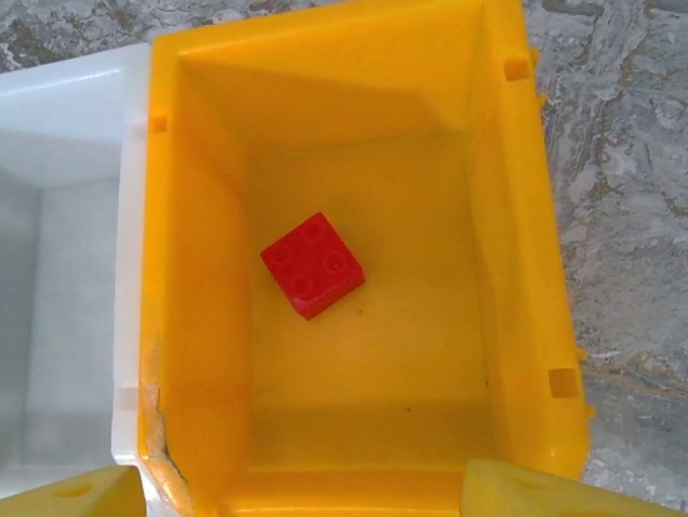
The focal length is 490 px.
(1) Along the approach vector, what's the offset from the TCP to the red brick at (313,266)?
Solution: 4.6 inches.
